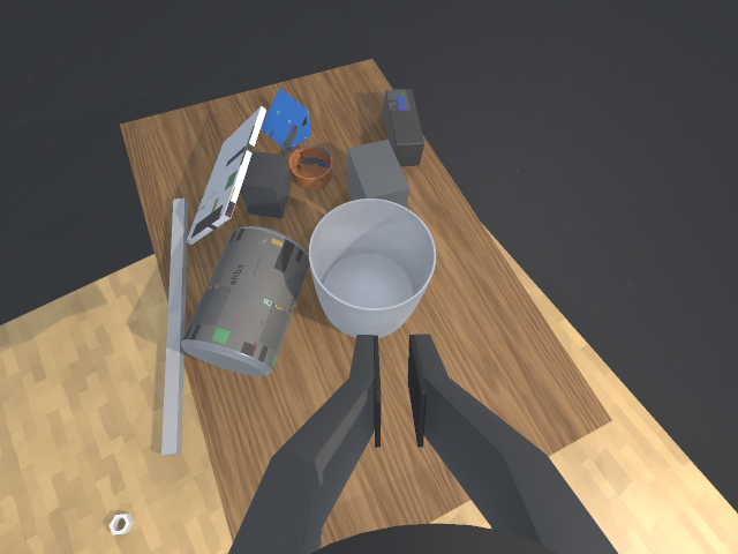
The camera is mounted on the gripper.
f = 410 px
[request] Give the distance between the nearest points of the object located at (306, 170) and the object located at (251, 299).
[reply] 9.7cm.
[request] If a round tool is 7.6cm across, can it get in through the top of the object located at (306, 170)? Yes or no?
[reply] No.
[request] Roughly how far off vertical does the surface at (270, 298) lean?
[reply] 49 deg.
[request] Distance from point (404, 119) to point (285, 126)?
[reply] 13.6cm.
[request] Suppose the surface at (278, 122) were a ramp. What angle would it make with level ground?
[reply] 44 deg.
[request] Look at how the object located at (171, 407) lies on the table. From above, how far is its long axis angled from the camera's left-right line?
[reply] 81 deg.
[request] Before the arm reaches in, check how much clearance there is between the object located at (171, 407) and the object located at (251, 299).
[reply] 1.9cm.
